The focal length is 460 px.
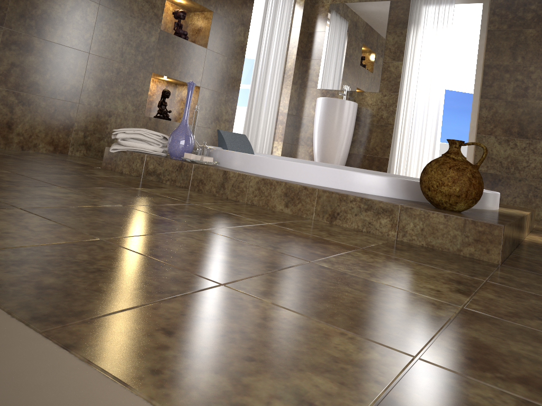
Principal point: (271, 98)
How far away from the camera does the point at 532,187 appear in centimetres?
419

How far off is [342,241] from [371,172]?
2270 millimetres

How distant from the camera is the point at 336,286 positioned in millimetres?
901

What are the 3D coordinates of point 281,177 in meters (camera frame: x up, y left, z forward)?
(-0.36, -0.05, 2.07)

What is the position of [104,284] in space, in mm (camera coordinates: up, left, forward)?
(-288, 257, 704)

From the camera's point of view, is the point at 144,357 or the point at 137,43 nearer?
the point at 144,357

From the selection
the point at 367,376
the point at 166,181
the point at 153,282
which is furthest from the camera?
the point at 166,181

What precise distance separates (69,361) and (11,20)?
8.97ft

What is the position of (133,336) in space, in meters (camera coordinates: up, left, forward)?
(-0.28, 0.16, 0.54)

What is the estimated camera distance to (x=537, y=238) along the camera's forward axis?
7.98ft

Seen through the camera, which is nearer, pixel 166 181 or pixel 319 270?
pixel 319 270

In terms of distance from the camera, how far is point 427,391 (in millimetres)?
521

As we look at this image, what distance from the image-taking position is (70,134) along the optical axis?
311cm

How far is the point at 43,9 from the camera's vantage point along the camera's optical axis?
9.49 ft

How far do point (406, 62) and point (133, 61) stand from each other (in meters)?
2.93

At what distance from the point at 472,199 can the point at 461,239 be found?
0.20 metres

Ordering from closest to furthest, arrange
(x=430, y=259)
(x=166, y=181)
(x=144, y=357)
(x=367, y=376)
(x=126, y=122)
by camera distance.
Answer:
(x=144, y=357), (x=367, y=376), (x=430, y=259), (x=166, y=181), (x=126, y=122)

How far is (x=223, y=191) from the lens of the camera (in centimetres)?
207

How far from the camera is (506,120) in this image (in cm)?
439

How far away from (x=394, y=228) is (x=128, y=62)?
249cm

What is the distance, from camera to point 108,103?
3.35 m

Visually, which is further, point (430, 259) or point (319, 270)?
point (430, 259)

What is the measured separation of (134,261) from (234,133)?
2.52m
